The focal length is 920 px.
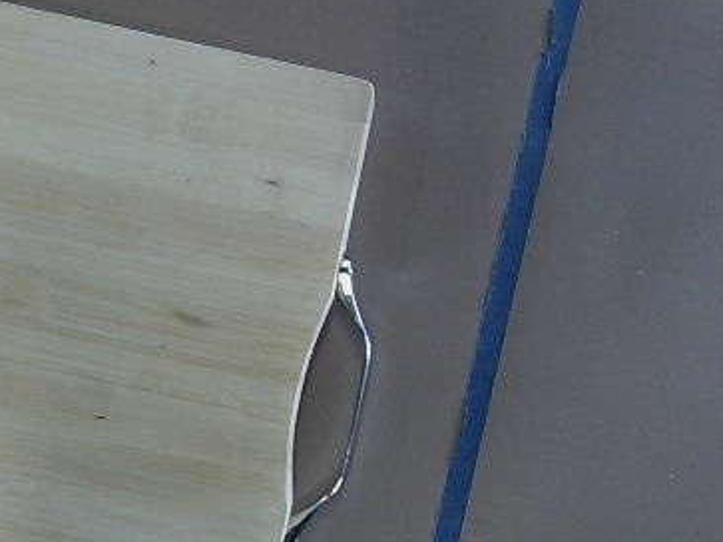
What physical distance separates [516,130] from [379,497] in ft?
0.492

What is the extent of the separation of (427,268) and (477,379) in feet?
0.154

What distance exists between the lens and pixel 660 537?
34.8 centimetres

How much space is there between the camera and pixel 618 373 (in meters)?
0.349

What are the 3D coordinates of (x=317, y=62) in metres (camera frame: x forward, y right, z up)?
(0.354, -0.016, 0.078)

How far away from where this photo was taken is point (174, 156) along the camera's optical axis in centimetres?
34.5

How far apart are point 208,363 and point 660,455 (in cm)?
17.7

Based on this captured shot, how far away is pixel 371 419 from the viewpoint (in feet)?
1.153

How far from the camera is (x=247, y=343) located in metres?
0.342

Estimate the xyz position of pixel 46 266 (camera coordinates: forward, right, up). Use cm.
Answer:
(34.4, -11.6, 0.2)

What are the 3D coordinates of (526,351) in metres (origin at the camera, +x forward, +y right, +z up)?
(0.351, 0.064, -0.031)

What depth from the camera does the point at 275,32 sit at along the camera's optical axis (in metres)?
0.355

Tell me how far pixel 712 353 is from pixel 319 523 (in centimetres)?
16.5

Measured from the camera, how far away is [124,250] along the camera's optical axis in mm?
343

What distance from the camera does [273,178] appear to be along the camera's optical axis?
34.3cm

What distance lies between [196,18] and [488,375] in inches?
6.87

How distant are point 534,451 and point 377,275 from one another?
91 mm

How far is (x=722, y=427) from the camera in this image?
34.8 cm
